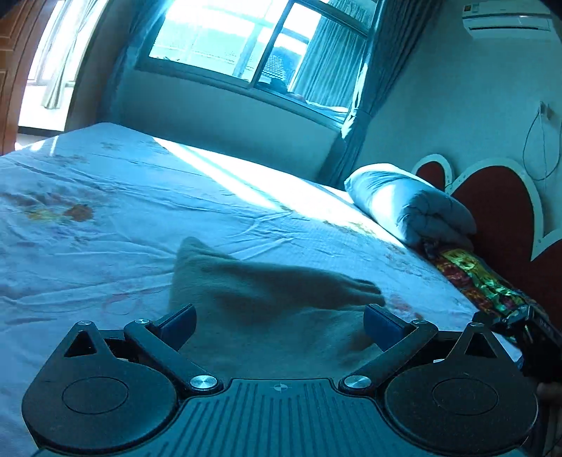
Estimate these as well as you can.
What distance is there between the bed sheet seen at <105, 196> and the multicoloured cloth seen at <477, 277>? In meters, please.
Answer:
1.116 meters
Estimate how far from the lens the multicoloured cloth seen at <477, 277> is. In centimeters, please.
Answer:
74.4 centimeters
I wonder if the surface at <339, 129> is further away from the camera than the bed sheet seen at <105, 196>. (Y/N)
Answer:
Y
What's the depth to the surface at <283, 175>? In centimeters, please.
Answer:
125.7 centimeters
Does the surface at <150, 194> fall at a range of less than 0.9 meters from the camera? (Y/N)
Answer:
Y
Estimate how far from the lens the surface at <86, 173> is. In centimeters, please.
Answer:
47.4 centimeters
